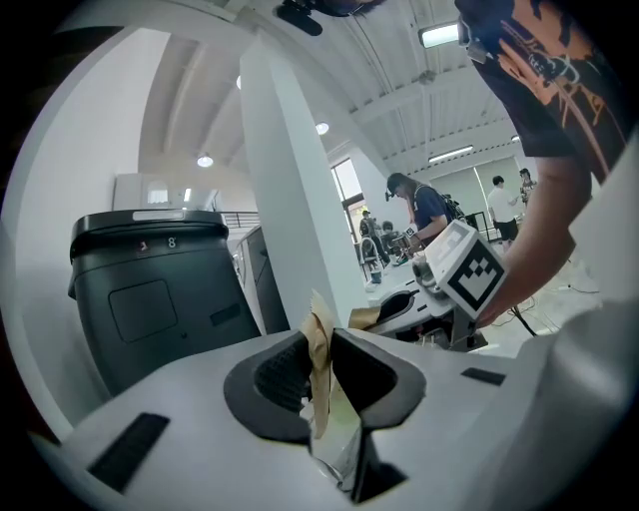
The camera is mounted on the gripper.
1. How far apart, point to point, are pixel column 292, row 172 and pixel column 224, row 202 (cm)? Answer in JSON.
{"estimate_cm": 443.5}
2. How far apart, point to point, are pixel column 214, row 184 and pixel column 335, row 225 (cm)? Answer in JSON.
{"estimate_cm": 477.2}
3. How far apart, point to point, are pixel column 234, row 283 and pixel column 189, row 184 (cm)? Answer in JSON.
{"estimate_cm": 491.5}
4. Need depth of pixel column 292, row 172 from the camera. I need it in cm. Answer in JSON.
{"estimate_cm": 39.5}
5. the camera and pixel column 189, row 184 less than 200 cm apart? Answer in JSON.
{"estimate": false}
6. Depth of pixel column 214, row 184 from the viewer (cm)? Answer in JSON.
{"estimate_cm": 355.2}
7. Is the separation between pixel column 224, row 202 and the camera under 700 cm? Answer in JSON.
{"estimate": true}
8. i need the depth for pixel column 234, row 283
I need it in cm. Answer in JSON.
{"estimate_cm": 48.5}
